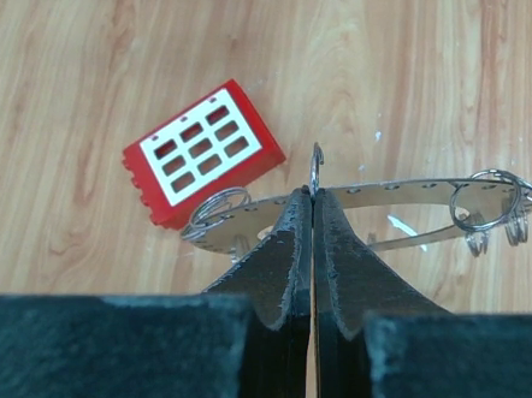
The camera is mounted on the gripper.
What's the end-to-end length of the red block?
About 0.098 meters

Could you estimate how far the red block is from the camera?
About 0.357 meters

How wide does the red block measure?
About 0.063 meters

